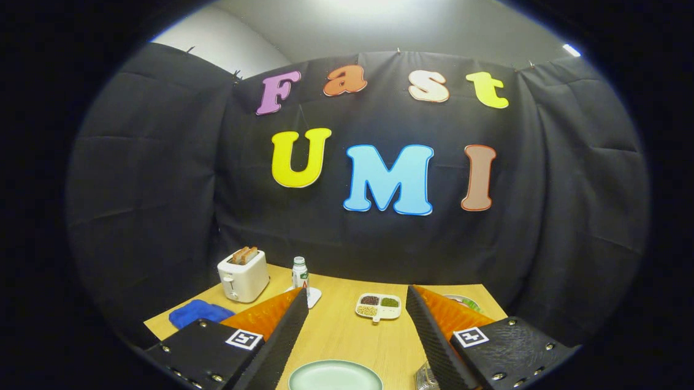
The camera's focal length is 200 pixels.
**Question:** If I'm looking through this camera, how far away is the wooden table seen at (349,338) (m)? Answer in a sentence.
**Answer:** The distance from the camera to the wooden table seen at (349,338) is 0.441 m.

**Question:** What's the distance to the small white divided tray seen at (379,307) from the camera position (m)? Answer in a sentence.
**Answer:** The scene depth at the small white divided tray seen at (379,307) is 0.595 m.

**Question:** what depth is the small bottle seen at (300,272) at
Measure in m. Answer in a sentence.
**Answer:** Looking through the camera, the small bottle seen at (300,272) is about 0.623 m away.

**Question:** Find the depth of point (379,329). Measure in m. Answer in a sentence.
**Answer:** From the viewpoint of this photo, point (379,329) is 0.485 m away.

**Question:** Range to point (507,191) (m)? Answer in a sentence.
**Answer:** The camera is separated from point (507,191) by 0.654 m.

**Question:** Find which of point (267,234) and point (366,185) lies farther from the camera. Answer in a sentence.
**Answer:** Ranking point (267,234) and point (366,185) by depth, the farther comes out as point (267,234).

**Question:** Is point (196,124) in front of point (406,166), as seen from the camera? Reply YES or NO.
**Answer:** NO.

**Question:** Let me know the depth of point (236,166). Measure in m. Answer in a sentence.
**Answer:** Judging by eye, point (236,166) is 1.057 m from the camera.

